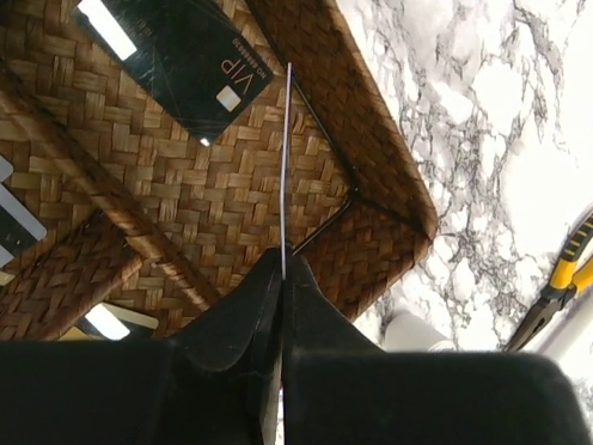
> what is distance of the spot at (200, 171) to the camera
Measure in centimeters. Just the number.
24.6
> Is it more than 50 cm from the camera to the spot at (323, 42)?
no
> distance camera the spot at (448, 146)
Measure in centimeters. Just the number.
32.2
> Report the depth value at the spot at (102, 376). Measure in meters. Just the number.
0.032
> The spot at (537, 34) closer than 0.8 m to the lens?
yes
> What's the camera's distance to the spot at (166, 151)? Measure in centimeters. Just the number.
23.5
